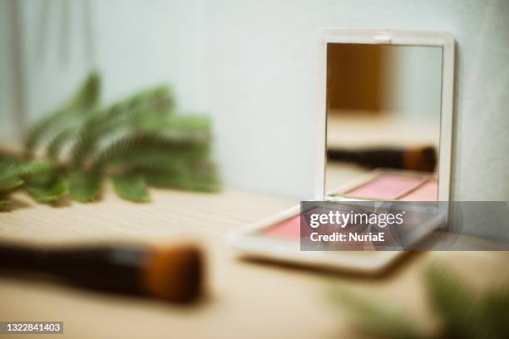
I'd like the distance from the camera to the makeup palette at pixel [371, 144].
Roughly 16.9 in.
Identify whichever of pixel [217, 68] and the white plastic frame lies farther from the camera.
That would be pixel [217, 68].
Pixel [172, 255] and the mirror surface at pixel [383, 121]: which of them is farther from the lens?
That would be the mirror surface at pixel [383, 121].
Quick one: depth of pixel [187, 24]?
It's about 20.2 in away.
